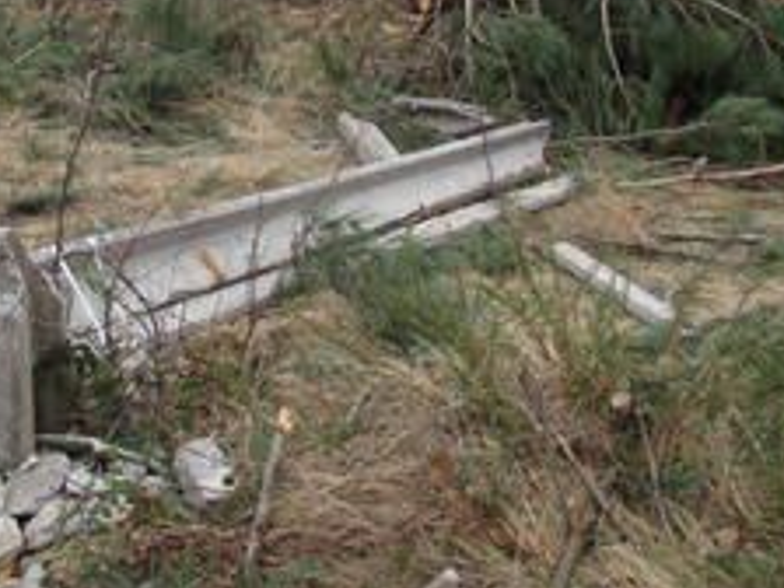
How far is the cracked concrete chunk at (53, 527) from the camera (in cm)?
310.4
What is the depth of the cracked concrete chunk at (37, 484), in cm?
321.1
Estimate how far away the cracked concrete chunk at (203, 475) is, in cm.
323.6
